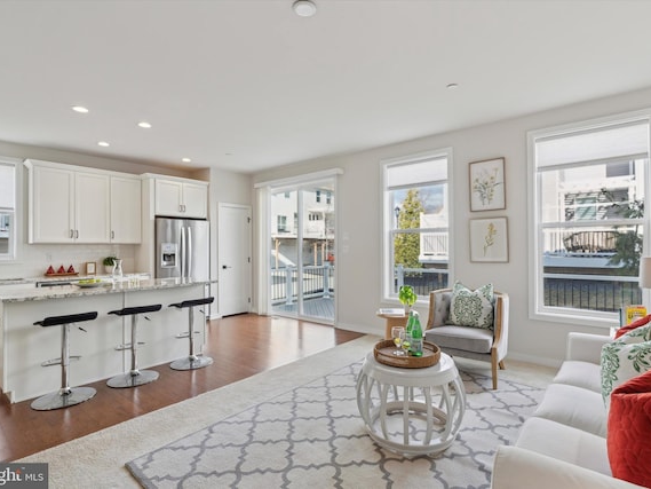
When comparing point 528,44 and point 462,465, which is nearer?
point 462,465

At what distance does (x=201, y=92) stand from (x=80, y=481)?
9.68ft

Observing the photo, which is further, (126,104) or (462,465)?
(126,104)

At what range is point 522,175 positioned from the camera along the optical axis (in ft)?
12.8

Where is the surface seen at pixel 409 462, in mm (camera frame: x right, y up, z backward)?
(484, -1252, -2085)

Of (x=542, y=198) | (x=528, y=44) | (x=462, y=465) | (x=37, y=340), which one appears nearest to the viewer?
(x=462, y=465)

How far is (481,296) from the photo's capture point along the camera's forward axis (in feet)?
11.9

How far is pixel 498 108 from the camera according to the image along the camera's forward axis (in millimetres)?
3657

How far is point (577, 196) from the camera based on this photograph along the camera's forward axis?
3.70 meters

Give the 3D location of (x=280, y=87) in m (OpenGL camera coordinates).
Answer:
(-0.39, 1.37, -3.20)

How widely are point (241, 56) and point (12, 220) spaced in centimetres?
421

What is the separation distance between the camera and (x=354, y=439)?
7.68 feet

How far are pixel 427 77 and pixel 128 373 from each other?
154 inches

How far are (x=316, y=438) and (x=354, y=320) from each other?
3.06 meters

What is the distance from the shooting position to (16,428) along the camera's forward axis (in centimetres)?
259

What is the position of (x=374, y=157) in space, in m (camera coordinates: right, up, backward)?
(0.71, 1.24, -5.16)

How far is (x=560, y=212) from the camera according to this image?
3784 millimetres

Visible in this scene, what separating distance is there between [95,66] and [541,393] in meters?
4.39

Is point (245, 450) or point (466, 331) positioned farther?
point (466, 331)

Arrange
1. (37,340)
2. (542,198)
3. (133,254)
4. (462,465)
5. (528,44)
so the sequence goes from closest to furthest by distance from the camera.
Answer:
(462,465) < (528,44) < (37,340) < (542,198) < (133,254)

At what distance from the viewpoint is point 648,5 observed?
209cm

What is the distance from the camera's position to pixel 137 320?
376 centimetres

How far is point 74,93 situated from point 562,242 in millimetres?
4933
